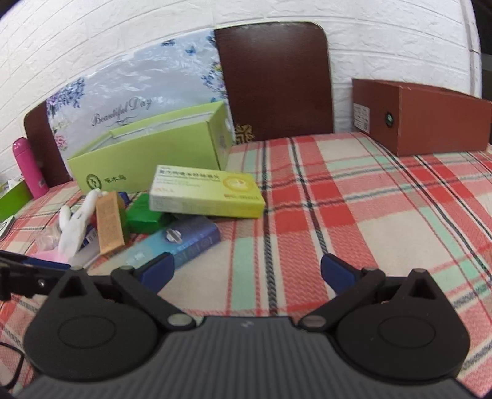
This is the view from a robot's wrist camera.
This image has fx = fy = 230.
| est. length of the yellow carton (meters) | 0.119 |
